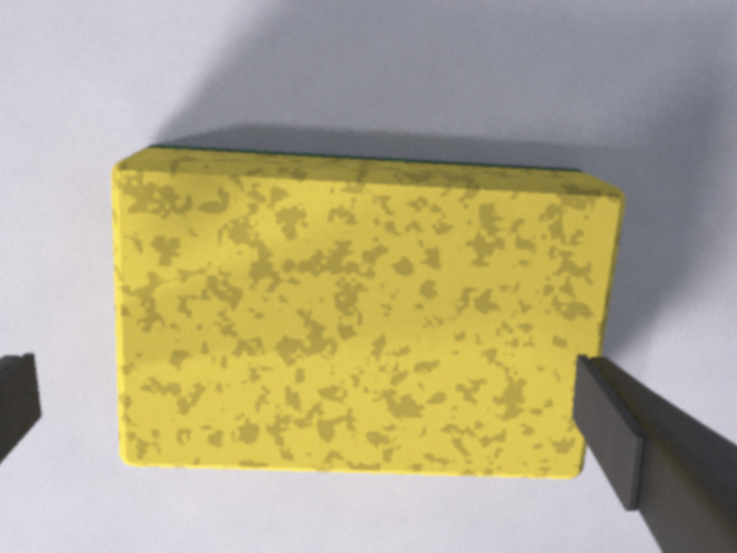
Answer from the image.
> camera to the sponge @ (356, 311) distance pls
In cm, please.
16 cm
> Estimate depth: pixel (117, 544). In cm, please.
21 cm
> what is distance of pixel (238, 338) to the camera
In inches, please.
6 in
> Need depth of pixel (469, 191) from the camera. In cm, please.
16 cm
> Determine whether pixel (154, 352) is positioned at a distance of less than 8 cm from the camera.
nope
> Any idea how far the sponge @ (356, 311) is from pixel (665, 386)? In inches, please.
4 in
